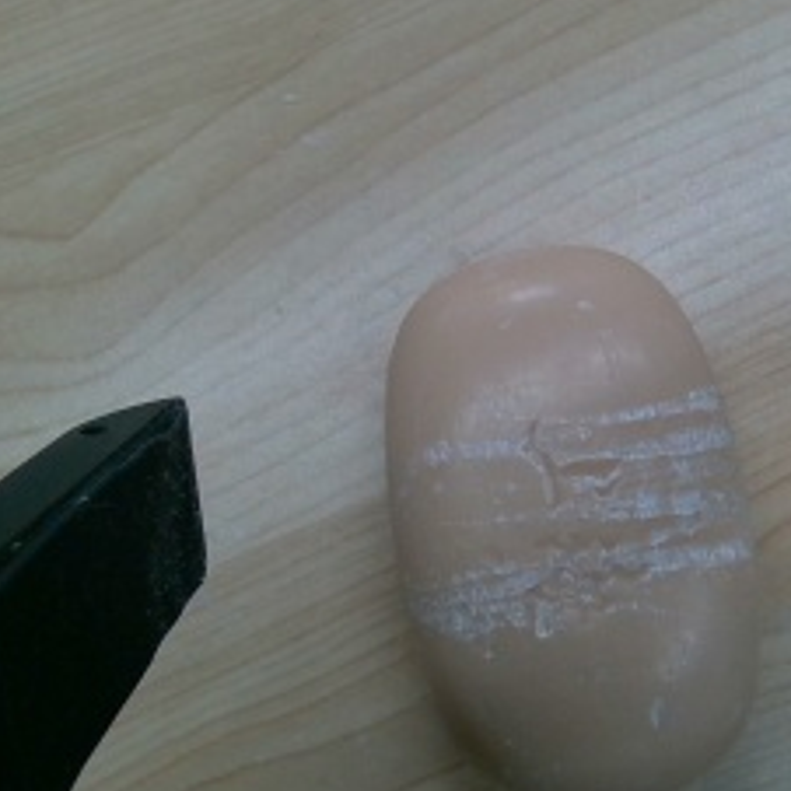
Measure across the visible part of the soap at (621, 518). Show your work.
Physical size ≈ 5.4 cm
Endpoints: (403, 553), (742, 500)
Size in the image = sqrt((742 - 403)^2 + (553 - 500)^2) = 343 px
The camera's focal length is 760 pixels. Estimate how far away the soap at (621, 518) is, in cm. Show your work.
Depth = focal length * physical size / size in the image = 760 * 5.4 / 343 = 12.0 cm
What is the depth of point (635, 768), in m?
0.12
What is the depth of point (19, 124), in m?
0.15
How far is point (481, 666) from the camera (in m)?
0.12
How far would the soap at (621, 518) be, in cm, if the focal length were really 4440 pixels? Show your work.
Depth = focal length * physical size / size in the image = 4440 * 5.4 / 343 = 69.9 cm
